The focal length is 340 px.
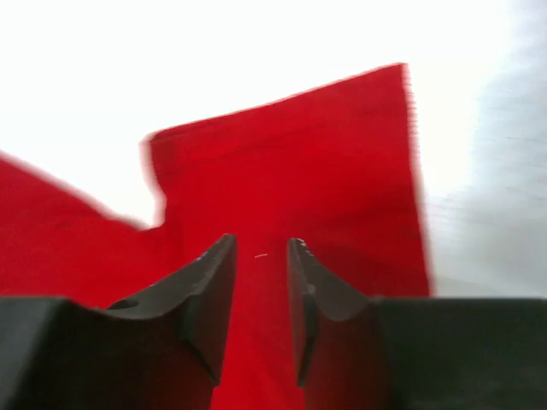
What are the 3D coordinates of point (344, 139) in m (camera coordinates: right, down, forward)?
(0.040, -0.039, 0.187)

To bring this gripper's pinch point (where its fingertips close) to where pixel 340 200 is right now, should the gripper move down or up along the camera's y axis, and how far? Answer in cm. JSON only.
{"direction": "up", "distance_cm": 2.2}

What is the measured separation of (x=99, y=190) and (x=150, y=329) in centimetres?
23.3

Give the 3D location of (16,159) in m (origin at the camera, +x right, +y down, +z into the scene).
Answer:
(-0.217, -0.043, 0.279)

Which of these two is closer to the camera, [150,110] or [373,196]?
[373,196]

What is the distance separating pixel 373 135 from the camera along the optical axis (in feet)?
0.595

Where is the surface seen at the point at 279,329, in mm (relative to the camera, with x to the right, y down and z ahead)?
(3, 75, 211)

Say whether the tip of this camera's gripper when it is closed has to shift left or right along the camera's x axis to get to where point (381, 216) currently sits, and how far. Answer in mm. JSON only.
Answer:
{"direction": "right", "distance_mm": 66}

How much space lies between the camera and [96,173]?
9.90 inches

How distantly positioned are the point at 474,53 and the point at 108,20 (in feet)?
0.752

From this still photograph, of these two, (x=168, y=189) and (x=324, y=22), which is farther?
(x=168, y=189)

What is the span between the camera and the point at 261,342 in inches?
8.48

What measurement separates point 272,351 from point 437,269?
0.112 metres

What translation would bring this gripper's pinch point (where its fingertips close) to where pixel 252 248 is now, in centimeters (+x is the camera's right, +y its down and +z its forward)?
(-0.7, 0.8, 6.1)

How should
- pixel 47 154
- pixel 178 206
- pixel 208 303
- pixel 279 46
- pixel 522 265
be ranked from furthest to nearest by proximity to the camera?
pixel 47 154, pixel 178 206, pixel 279 46, pixel 522 265, pixel 208 303

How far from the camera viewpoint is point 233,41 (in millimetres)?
201

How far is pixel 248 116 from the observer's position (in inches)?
8.03

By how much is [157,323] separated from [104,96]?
0.766 feet

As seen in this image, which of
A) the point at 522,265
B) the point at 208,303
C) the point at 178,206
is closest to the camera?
the point at 208,303

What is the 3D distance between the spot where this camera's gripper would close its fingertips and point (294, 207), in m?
0.056

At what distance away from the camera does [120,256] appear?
0.816 feet

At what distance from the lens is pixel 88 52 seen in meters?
0.239

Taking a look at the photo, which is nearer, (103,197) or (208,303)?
(208,303)

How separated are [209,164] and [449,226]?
0.473ft

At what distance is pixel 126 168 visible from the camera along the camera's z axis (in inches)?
9.49

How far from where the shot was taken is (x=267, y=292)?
21.1cm

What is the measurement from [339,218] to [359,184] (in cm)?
2.2
